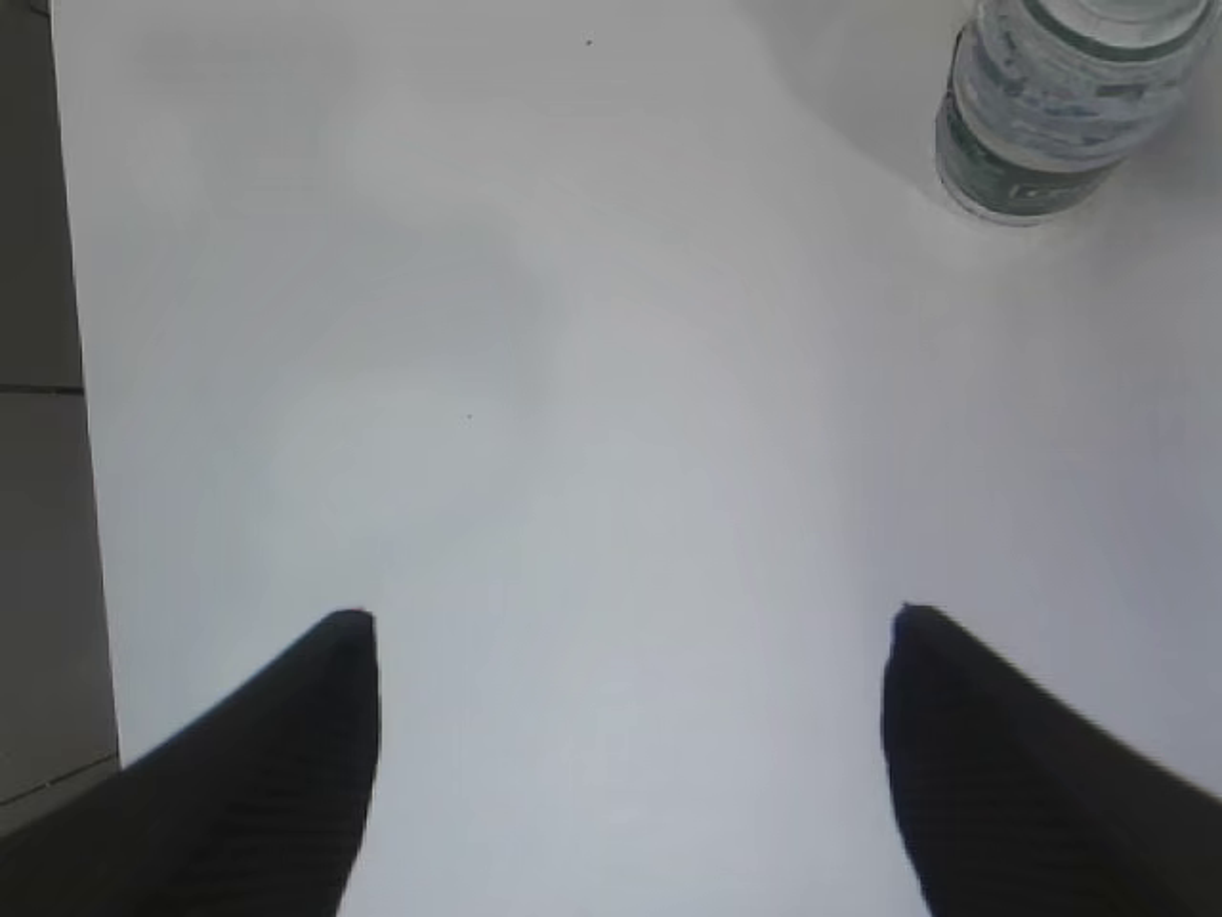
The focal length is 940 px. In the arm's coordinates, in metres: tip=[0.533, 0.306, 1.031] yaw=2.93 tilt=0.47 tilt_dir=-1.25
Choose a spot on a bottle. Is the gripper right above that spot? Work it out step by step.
Bottle: pixel (1062, 85)
Where the gripper would land: (784, 532)
Error right in the picture: about 0.076 m
Error up in the picture: about 0.120 m
Picture right, in the arm's axes = (cos(yaw), sin(yaw)) = (cos(2.93), sin(2.93)) = (-0.978, 0.210)
Picture up, in the arm's axes = (-sin(yaw), cos(yaw)) = (-0.210, -0.978)
Move = error right * picture right + error up * picture up = 0.076 * (-0.978, 0.210) + 0.120 * (-0.210, -0.978) = (-0.100, -0.101) m
Target = tip + move = (0.533, 0.306) + (-0.100, -0.101) = (0.433, 0.205) m
Length of the move = sqrt((-0.100)^2 + (-0.101)^2) = 0.142 m
Lined up (within 0.02 m)? 0.142 >= 0.02, so no
